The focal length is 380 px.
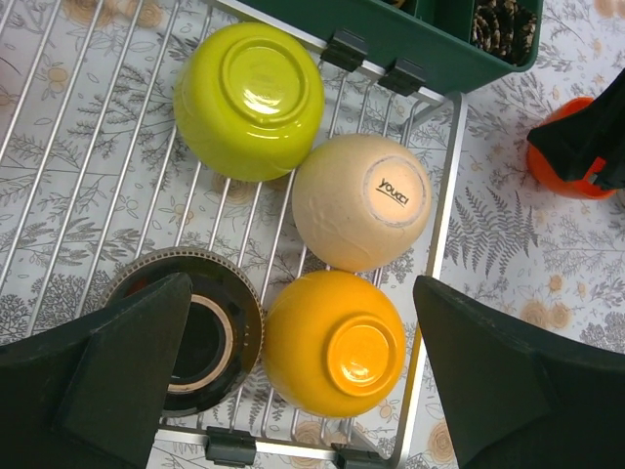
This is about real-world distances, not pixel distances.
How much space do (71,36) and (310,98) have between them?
200 millimetres

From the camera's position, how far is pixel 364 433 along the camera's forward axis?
35.3cm

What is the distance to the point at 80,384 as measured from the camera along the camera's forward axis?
0.260ft

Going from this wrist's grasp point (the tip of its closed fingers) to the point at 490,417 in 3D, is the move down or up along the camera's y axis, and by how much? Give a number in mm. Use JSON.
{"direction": "down", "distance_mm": 24}

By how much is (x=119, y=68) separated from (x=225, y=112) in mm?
131

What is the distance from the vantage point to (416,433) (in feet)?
1.216

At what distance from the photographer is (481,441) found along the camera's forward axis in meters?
0.094

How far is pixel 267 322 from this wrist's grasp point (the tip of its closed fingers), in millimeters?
140

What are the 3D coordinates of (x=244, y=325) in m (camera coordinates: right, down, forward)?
(-0.038, 0.055, 0.241)

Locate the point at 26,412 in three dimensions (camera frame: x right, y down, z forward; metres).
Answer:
(-0.047, 0.030, 0.064)

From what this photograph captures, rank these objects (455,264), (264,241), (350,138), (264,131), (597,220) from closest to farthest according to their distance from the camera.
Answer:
(264,131) < (350,138) < (264,241) < (455,264) < (597,220)

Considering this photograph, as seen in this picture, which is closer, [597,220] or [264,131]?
[264,131]

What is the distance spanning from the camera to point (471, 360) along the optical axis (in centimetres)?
10.0

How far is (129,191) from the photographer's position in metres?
0.303

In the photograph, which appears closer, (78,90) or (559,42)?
(78,90)

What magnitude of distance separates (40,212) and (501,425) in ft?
1.037

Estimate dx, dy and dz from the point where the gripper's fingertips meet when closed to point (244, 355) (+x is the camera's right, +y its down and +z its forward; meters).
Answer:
(-0.037, 0.056, 0.092)

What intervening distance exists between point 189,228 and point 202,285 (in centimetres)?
10.6

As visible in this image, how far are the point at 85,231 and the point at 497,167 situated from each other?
0.418 m

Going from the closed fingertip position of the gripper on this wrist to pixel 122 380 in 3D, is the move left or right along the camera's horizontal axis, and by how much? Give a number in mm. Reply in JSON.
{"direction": "left", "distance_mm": 45}

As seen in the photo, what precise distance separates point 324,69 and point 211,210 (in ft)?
0.578

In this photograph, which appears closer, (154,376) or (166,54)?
(154,376)

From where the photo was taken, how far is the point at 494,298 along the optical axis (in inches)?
16.36

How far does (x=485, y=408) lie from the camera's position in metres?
0.091

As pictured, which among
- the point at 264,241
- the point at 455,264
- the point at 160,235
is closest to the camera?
the point at 160,235

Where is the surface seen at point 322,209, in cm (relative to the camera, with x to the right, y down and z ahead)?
(1.3, -2.0, 26.9)

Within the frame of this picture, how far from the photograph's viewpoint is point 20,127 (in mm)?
281
